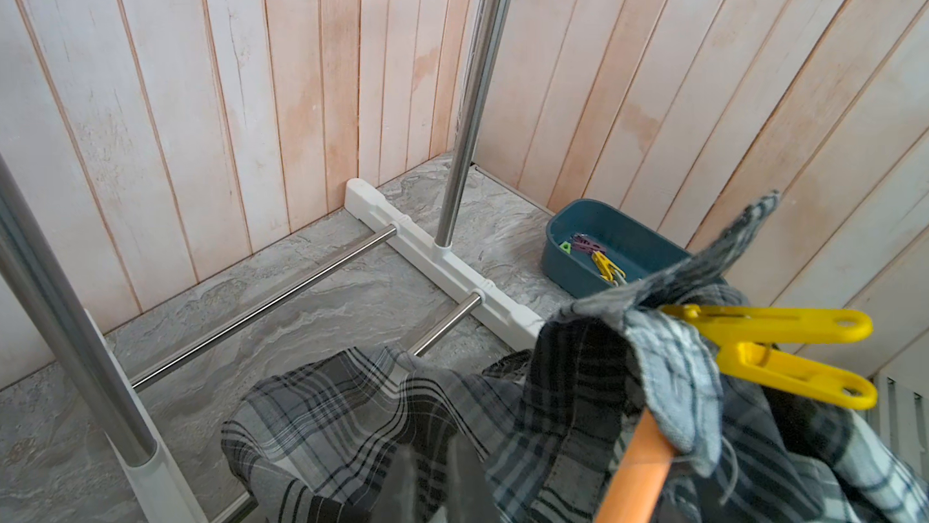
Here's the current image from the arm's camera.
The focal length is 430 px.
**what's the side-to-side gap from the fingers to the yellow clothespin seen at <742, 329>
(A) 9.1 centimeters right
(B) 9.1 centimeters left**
A

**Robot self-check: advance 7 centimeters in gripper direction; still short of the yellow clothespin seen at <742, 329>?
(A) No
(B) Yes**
A

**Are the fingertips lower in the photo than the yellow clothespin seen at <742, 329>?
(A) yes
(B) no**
A

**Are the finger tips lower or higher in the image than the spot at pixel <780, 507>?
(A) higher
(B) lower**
A

